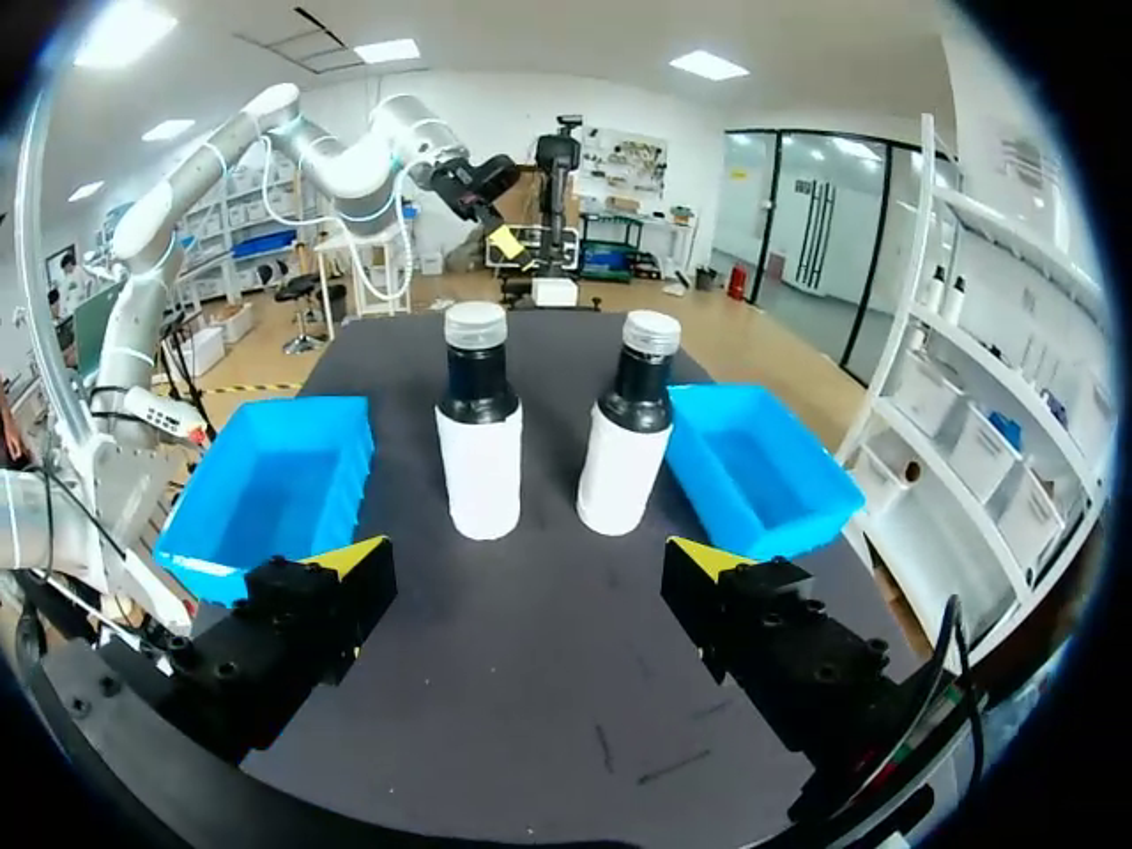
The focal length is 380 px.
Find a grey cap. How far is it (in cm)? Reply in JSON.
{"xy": [473, 322], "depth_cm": 21.8}
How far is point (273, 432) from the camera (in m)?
0.35
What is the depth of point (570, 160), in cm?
209.6
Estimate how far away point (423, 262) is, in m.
3.69
